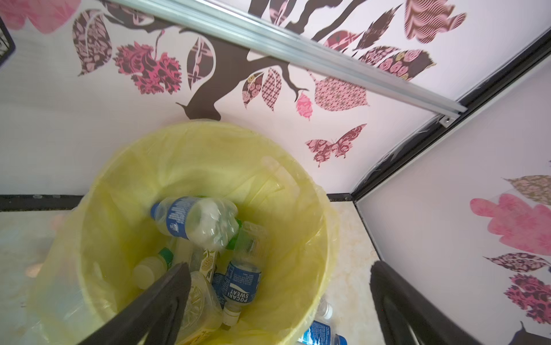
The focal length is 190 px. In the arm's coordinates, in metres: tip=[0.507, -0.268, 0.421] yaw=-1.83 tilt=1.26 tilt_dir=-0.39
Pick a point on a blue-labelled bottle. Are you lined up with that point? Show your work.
Blue-labelled bottle: pixel (199, 219)
Where the gripper would land if lowered vertically: (212, 327)
Gap right in the image ≈ -0.045 m
Gap up in the image ≈ 0.100 m
Image right, in the arm's axes = (cos(yaw), sin(yaw)) = (cos(-1.83), sin(-1.83)) = (-0.256, -0.967)
Image up, in the arm's axes = (-sin(yaw), cos(yaw)) = (0.967, -0.256)
Move = gap right * image right + gap up * image up = -0.045 * (-0.256, -0.967) + 0.100 * (0.967, -0.256) = (0.108, 0.018) m
Goal = tip + move = (0.507, -0.268) + (0.108, 0.018) = (0.615, -0.250) m
Length of the move = sqrt(0.108^2 + 0.018^2) = 0.109 m
Lined up (within 0.02 m)? 0.109 >= 0.02, so no
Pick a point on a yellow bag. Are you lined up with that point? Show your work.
Yellow bag: pixel (209, 158)
Where the gripper would land if lowered vertically: (212, 327)
Gap right in the image ≈ -0.057 m
Gap up in the image ≈ 0.206 m
Image right, in the arm's axes = (cos(yaw), sin(yaw)) = (cos(-1.83), sin(-1.83)) = (-0.256, -0.967)
Image up, in the arm's axes = (-sin(yaw), cos(yaw)) = (0.967, -0.256)
Move = gap right * image right + gap up * image up = -0.057 * (-0.256, -0.967) + 0.206 * (0.967, -0.256) = (0.214, 0.002) m
Goal = tip + move = (0.507, -0.268) + (0.214, 0.002) = (0.721, -0.266) m
Length of the move = sqrt(0.214^2 + 0.002^2) = 0.214 m
Lined up (within 0.02 m)? 0.214 >= 0.02, so no
